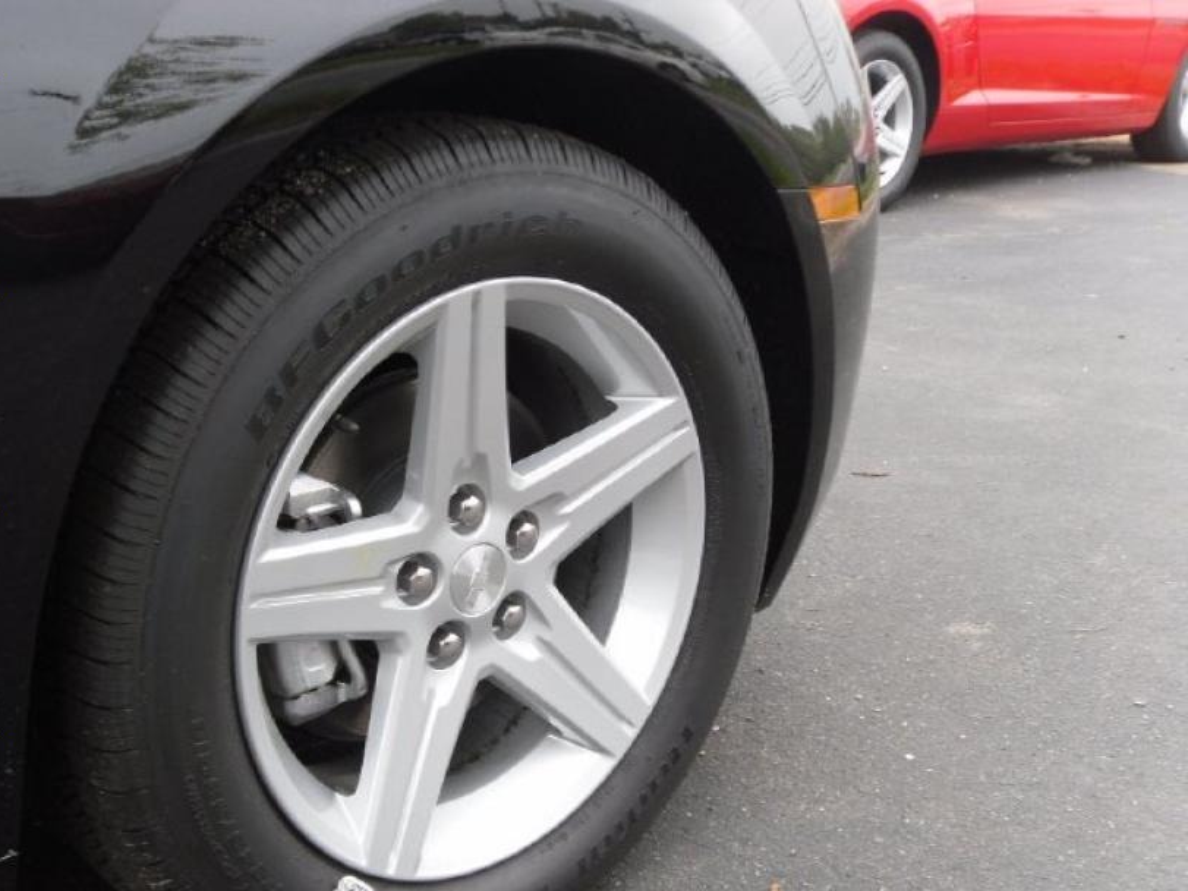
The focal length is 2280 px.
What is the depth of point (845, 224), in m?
2.053
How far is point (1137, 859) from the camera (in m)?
2.135
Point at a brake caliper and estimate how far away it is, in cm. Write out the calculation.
Location: (312, 663)
Opposite edges: (309, 720), (318, 479)
Span in the image = √((318 - 309)² + (720 - 479)²) = 241 px
True span ≈ 19.5 cm
Depth = focal length · true span / span in the image = 2280 · 19.5 / 241 = 184.5 cm
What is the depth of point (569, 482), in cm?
191.1
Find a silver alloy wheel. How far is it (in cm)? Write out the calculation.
Location: (484, 583)
Opposite edges: (375, 872), (591, 292)
Span in the image = √((591 - 375)² + (872 - 292)²) = 619 px
True span ≈ 50.8 cm
Depth = focal length · true span / span in the image = 2280 · 50.8 / 619 = 187.1 cm
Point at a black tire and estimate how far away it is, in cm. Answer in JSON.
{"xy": [223, 472], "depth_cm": 162.9}
